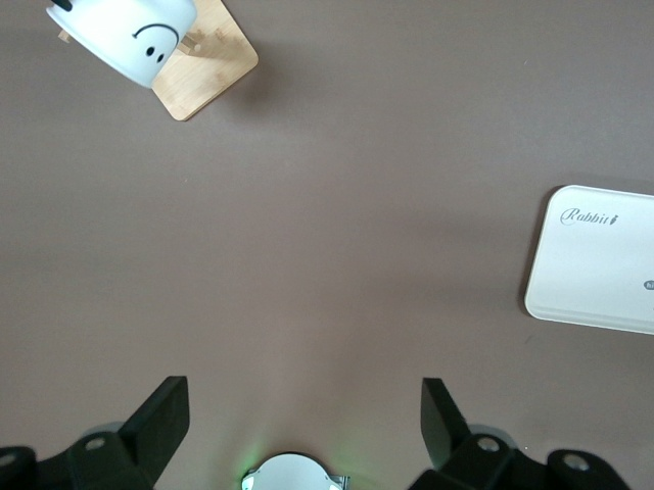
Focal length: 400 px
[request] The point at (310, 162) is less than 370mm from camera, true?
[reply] No.
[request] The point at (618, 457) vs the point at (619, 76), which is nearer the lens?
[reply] The point at (619, 76).
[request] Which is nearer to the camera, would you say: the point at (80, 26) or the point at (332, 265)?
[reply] The point at (80, 26).
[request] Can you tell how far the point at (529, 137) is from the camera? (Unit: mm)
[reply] Approx. 598mm.
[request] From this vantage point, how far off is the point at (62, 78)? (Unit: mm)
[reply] Approx. 608mm.
